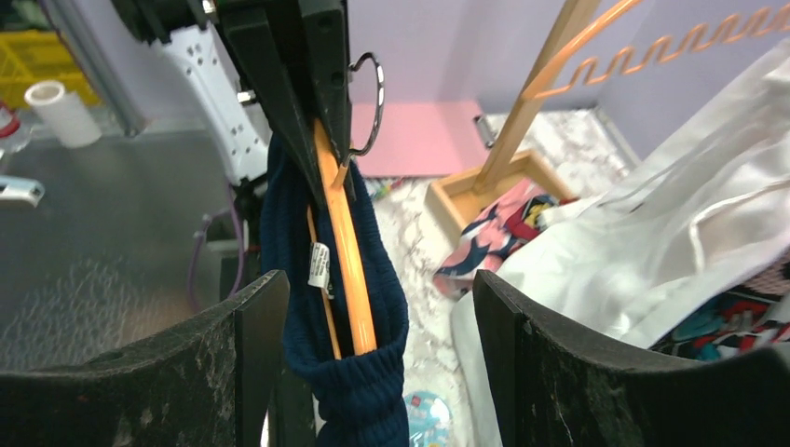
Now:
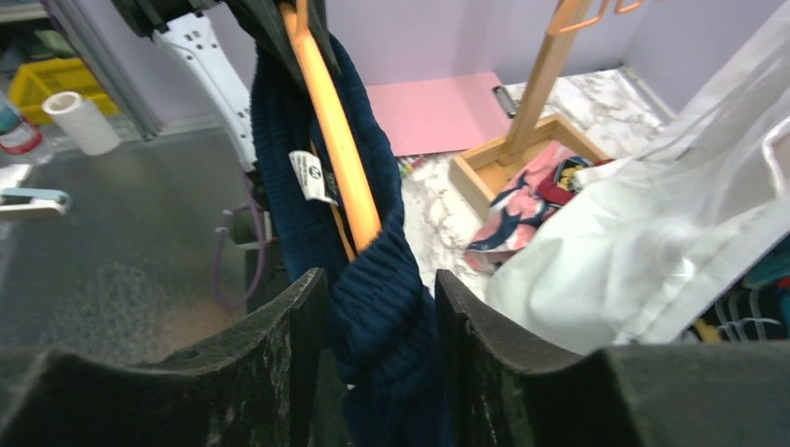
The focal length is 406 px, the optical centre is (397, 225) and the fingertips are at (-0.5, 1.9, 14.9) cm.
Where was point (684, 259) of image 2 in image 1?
[622, 314]
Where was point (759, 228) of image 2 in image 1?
[683, 297]
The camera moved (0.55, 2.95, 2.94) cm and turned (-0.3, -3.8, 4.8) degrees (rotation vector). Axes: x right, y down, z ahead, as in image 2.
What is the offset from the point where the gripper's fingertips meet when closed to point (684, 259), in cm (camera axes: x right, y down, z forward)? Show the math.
In image 1: (622, 314)
Lens distortion: small
Without the rotation = (622, 314) rotated by (0.3, 3.8, -4.8) degrees = (665, 294)
Shift in y = 294 - 259 = 35 px
Pixels from centre = 294 - 225 = 69 px
Depth = (focal length * move down - pixels from centre * move ahead) / shift = (406 * 2.95 - 69 * 2.94) / 35 = (1197.7 - 202.86) / 35 = 994.84 / 35 = 28.4 cm
Right of the camera ≈ 20.3 cm
Down from the camera ≈ 2.4 cm
From the fingertips = (right, down, depth) - fingertips = (20.3, 2.4, 28.4) - (-0.5, 1.9, 14.9) = (20.8, 0.5, 13.5) cm
Between the fingers? no
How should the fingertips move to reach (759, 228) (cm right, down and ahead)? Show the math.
In image 1: (683, 297)
Lens distortion: small
Without the rotation = (683, 297) rotated by (0.3, 3.8, -4.8) degrees = (730, 272)
Shift in y = 272 - 228 = 44 px
Pixels from centre = 272 - 225 = 47 px
Depth = (focal length * move down - pixels from centre * move ahead) / shift = (406 * 2.95 - 47 * 2.94) / 44 = (1197.7 - 138.18) / 44 = 1059.52 / 44 = 24.1 cm
Right of the camera ≈ 21.9 cm
Down from the camera ≈ 0.2 cm
From the fingertips = (right, down, depth) - fingertips = (21.9, 0.2, 24.1) - (-0.5, 1.9, 14.9) = (22.4, -1.7, 9.2) cm
Between the fingers? no
